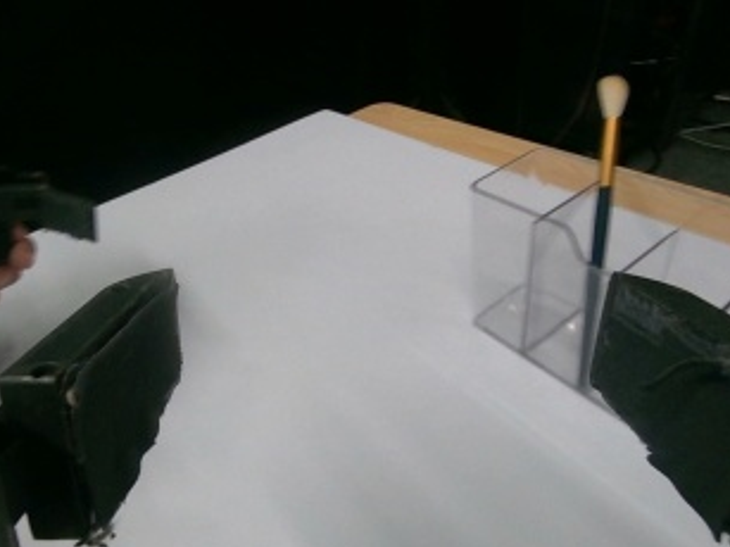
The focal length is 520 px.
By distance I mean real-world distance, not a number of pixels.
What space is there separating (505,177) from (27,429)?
0.897ft

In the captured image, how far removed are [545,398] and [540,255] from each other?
0.08 meters

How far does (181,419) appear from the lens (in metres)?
0.30

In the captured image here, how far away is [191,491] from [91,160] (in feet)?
3.35

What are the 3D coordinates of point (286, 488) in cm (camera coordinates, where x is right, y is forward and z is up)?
(-4.1, 26.3, -11.1)

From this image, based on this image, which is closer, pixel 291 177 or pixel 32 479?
pixel 32 479

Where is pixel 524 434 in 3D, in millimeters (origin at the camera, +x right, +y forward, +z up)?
(83, 274, -84)

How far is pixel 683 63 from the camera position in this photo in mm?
1442

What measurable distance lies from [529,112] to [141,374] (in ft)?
5.71

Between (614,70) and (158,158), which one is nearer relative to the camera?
(158,158)

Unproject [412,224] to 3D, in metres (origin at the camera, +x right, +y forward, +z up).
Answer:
(0.040, 0.442, 0.041)

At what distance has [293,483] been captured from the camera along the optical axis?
26.5cm

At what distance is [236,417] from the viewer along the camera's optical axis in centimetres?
30.3

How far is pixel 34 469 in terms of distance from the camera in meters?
0.06

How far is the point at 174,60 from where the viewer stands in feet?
3.67

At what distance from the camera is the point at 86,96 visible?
40.38 inches

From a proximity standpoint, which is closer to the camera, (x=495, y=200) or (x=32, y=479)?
(x=32, y=479)

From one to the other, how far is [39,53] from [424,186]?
2.875ft

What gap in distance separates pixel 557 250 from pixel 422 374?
11.0cm

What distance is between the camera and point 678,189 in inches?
10.14

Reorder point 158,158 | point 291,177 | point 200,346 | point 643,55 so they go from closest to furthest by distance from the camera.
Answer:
point 200,346
point 291,177
point 158,158
point 643,55

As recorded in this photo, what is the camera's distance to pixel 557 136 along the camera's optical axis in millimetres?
1645

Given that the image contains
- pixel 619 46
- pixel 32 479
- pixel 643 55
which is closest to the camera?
pixel 32 479
